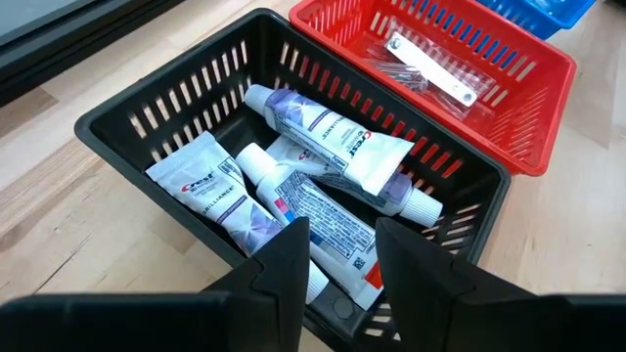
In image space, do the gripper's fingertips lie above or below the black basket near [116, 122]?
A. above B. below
B. below
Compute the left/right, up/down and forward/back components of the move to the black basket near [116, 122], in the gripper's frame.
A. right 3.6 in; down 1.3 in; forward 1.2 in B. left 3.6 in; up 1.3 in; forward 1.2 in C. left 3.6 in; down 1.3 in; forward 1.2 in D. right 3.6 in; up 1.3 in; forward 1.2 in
B. left 3.6 in; up 1.3 in; forward 1.2 in
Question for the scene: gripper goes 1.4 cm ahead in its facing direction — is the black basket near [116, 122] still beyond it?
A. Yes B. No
A. Yes
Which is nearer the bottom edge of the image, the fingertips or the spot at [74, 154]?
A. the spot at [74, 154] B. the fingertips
B. the fingertips
